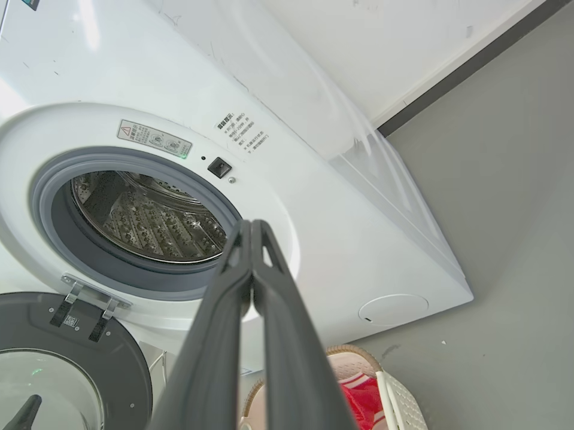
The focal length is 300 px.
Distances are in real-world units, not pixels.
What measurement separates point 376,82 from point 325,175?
25.90 inches

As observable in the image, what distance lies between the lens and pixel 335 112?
0.535 m

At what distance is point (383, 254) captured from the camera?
17.05 inches

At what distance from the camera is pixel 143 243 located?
740mm

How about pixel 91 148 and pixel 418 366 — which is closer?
pixel 91 148

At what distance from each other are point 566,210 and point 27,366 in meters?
0.949

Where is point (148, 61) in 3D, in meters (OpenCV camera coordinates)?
(-0.124, -0.139, 0.246)

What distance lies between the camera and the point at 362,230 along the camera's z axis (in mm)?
398

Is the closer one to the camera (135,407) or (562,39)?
(135,407)

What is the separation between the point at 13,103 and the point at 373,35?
31.72 inches

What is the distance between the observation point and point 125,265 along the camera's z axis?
1.834ft

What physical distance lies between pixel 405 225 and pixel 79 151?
1.450 feet

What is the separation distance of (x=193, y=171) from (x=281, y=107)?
0.437ft

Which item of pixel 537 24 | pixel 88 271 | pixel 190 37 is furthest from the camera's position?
pixel 537 24

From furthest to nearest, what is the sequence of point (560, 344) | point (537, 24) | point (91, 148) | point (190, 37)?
point (537, 24) > point (560, 344) > point (91, 148) > point (190, 37)

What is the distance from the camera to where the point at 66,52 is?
23.7 cm

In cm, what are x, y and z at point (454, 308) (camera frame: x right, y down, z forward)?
(29.6, 16.6, 55.9)

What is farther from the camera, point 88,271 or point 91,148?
point 88,271

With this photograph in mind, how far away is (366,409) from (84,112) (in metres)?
0.566

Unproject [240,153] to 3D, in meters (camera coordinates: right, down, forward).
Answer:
(-0.051, -0.067, 0.314)

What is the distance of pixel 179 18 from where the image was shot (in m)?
0.240

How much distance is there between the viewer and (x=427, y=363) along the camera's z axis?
54.0cm

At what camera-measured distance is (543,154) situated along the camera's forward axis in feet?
1.962
